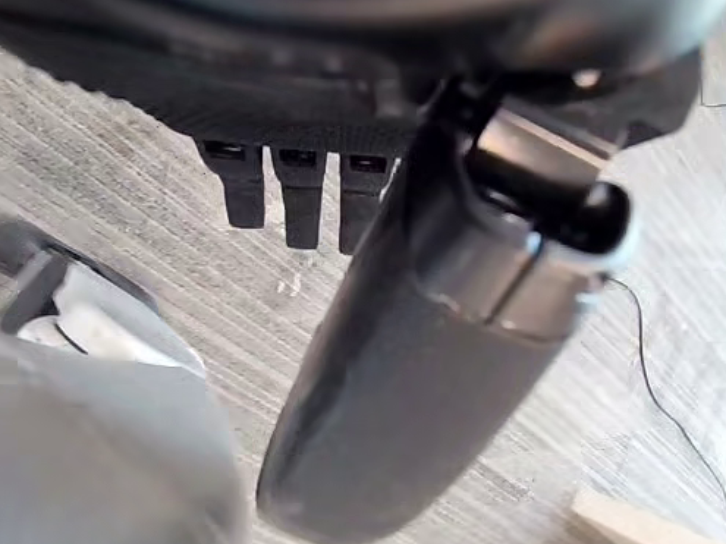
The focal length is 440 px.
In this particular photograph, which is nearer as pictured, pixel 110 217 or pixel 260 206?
pixel 260 206

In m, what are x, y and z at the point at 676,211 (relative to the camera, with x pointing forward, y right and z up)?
(1.079, 0.763, 0.147)

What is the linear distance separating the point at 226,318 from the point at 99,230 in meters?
0.193

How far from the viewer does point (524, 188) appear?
2.17 inches

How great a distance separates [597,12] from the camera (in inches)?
1.84

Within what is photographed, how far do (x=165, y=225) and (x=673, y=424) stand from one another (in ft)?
3.722

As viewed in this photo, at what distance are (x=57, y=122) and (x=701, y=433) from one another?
1402 millimetres

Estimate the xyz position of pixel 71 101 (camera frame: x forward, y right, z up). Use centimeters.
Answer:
(55.2, -36.4, 21.2)

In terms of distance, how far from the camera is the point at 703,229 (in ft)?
3.674

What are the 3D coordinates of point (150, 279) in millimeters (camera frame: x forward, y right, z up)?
(581, -277, -9)

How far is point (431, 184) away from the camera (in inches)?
2.18

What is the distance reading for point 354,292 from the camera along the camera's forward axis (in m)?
0.065

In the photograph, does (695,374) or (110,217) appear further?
(695,374)

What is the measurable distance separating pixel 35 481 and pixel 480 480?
0.793 meters

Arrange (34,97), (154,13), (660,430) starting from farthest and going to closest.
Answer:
1. (660,430)
2. (34,97)
3. (154,13)

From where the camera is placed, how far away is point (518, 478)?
2.723 ft

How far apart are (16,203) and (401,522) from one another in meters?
0.623

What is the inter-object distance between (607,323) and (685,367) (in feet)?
0.928

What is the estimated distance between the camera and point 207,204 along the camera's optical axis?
2.024ft

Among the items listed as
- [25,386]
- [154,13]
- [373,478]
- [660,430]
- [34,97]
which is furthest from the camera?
[660,430]

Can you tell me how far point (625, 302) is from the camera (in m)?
0.978

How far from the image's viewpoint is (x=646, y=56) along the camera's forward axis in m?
0.051

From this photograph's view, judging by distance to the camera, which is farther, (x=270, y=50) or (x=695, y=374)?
(x=695, y=374)
